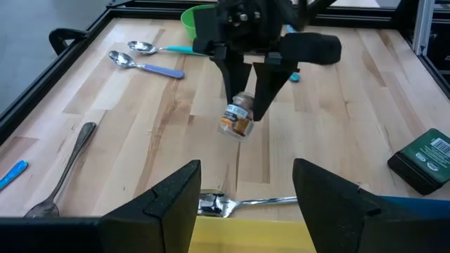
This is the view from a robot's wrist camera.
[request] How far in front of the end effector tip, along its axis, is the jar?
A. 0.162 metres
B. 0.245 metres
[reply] A
